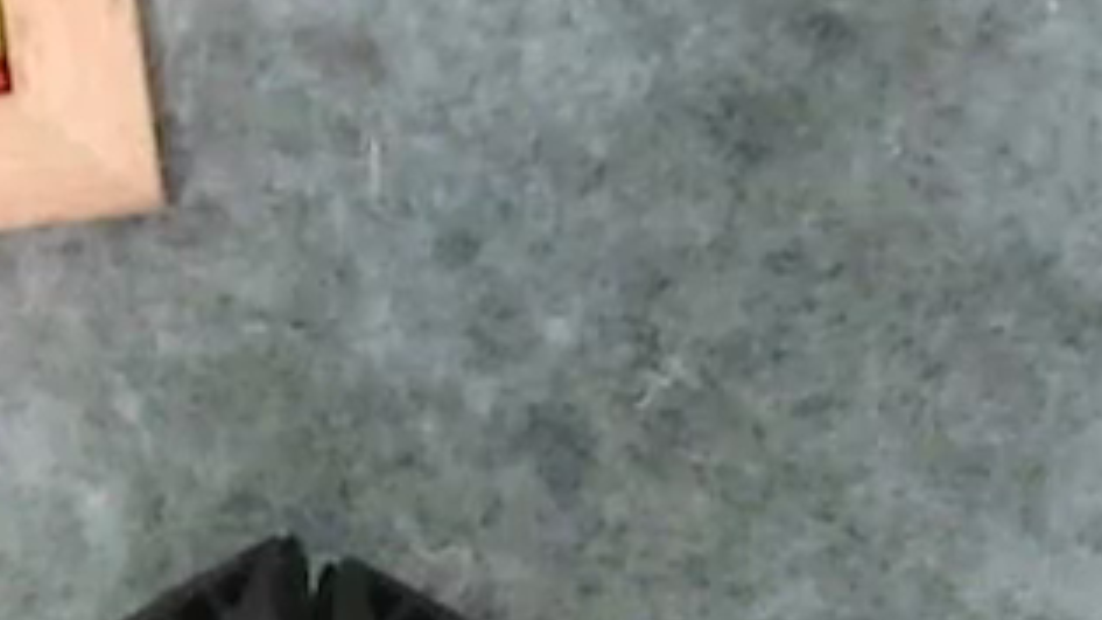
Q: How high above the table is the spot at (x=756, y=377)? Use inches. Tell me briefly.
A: Its height is 0.0 inches.
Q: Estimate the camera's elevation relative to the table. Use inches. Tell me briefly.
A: It's 5.1 inches up.
